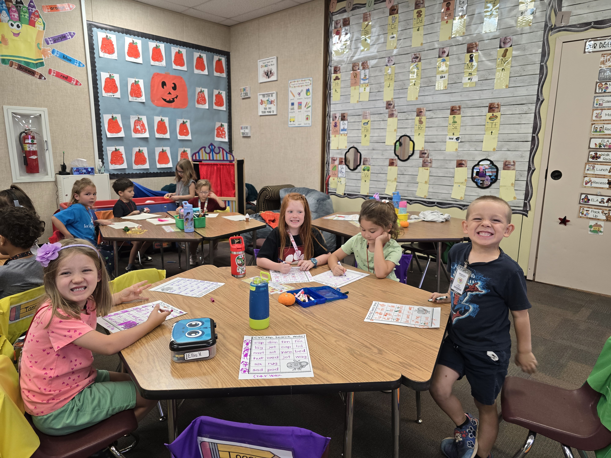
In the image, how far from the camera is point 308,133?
572 centimetres

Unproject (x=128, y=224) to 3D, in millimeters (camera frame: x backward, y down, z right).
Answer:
(-3533, -46, -1633)

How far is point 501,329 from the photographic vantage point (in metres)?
1.50

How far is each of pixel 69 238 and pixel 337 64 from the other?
4683 mm

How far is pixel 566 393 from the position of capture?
1.41 meters

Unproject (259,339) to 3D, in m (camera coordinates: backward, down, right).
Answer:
(-1.33, 0.38, -0.16)

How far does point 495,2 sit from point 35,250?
4539mm

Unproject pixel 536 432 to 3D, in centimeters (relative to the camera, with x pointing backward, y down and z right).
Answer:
(-125, 66, 76)

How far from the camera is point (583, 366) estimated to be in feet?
8.09

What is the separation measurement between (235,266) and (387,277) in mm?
811

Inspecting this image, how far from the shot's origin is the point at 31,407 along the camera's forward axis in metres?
1.19

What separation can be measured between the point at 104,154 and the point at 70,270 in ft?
15.7

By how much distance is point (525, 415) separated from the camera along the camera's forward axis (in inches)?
50.9

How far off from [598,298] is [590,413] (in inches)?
114

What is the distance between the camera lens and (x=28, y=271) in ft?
6.33

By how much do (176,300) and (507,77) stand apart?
3893 mm

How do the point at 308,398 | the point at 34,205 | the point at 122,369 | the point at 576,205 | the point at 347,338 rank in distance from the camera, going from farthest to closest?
the point at 34,205 → the point at 576,205 → the point at 308,398 → the point at 122,369 → the point at 347,338

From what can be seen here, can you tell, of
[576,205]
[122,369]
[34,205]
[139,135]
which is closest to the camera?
[122,369]

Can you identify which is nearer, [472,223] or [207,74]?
[472,223]

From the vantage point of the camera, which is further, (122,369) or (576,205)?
(576,205)

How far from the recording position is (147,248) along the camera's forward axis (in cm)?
495

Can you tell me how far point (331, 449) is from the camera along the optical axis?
176 centimetres
